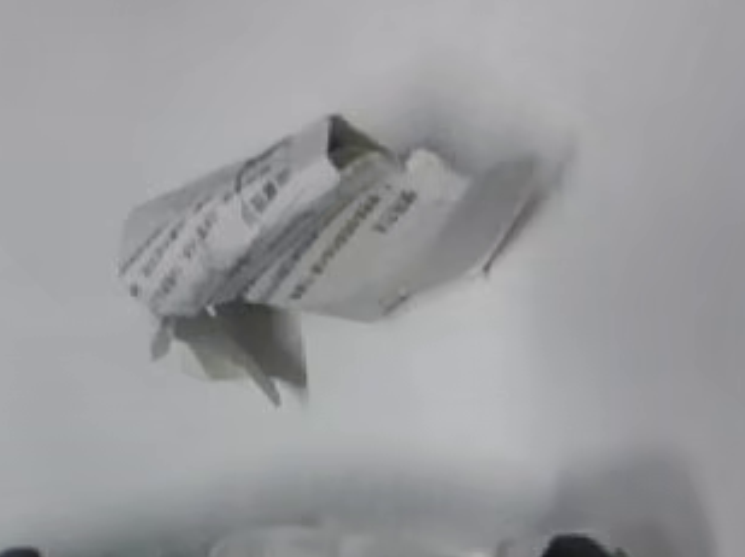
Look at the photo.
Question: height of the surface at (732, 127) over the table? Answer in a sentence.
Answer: The surface at (732, 127) is 0.0 cm above the table.

